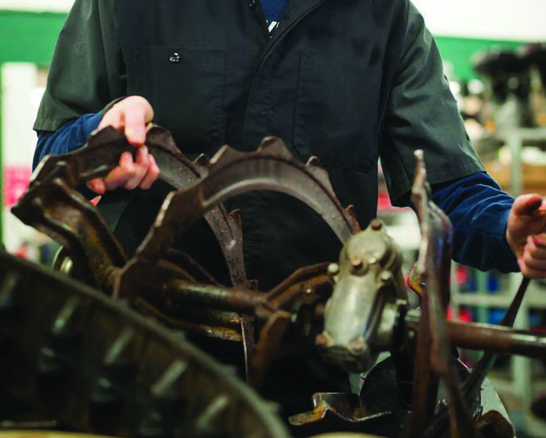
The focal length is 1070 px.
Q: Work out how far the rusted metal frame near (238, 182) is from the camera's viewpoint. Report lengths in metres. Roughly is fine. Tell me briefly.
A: Depth: 1.1 metres.
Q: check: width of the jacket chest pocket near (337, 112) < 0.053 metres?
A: No
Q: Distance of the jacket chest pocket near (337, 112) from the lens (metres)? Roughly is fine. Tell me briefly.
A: Depth: 1.6 metres.
